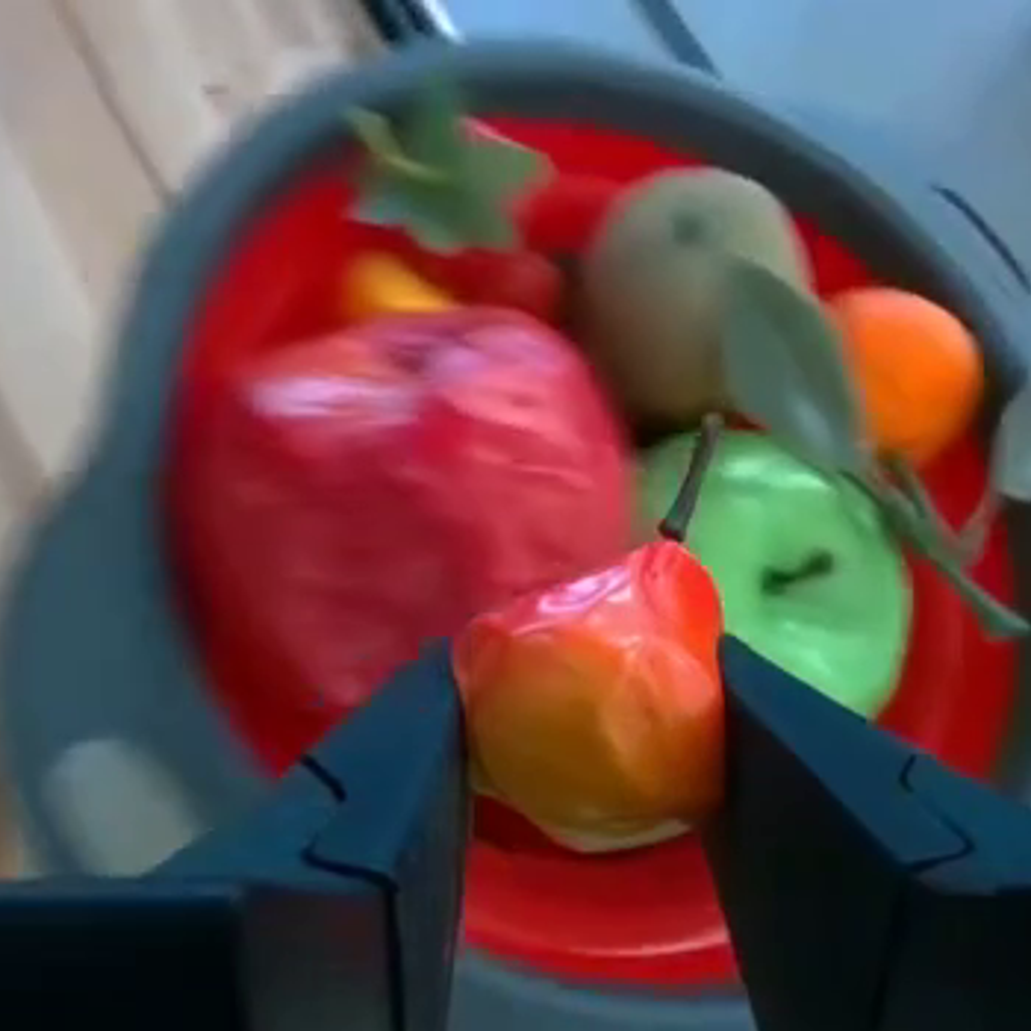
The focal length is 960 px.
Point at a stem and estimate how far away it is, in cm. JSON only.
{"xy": [690, 484], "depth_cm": 18.8}
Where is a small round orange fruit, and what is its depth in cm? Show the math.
Position in the image: (917, 366)
Endpoints: (888, 286), (942, 452)
Size in the image = √((942 - 888)² + (452 - 286)²) = 175 px
Real size ≈ 3.8 cm
Depth = focal length · real size / size in the image = 960 · 3.8 / 175 = 20.8 cm
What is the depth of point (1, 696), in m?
0.133
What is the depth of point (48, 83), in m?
0.408
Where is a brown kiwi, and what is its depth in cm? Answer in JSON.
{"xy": [676, 269], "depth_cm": 18.9}
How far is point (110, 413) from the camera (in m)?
0.150
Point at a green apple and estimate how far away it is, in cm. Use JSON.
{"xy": [805, 569], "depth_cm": 18.9}
